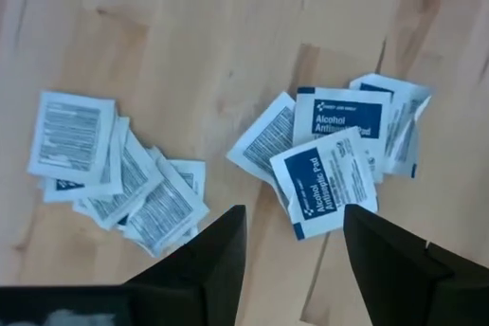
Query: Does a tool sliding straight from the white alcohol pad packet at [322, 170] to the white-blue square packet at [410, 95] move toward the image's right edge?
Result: yes
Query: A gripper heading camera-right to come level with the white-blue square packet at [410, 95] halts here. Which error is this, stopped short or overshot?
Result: stopped short
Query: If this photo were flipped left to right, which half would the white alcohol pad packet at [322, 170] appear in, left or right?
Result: left
